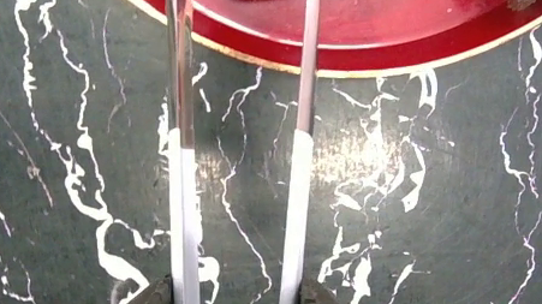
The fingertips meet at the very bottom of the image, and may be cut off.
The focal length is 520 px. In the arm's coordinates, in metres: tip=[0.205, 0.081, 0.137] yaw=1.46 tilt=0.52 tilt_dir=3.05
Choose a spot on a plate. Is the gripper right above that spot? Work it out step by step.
Plate: pixel (411, 21)
Spot straight below the gripper: (245, 178)
Gap right in the image ≈ 0.077 m
Gap up in the image ≈ 0.076 m
Image right, in the arm's axes = (cos(yaw), sin(yaw)) = (cos(1.46), sin(1.46)) = (0.111, 0.994)
Image up, in the arm's axes = (-sin(yaw), cos(yaw)) = (-0.994, 0.111)
Move = gap right × image right + gap up × image up = 0.077 × (0.111, 0.994) + 0.076 × (-0.994, 0.111) = (-0.067, 0.085) m
New position = tip + move = (0.205, 0.081) + (-0.067, 0.085) = (0.138, 0.166) m
Length of the move = √((-0.067)² + 0.085²) = 0.108 m
Lined up (within 0.02 m)? 0.108 ≥ 0.02, so no
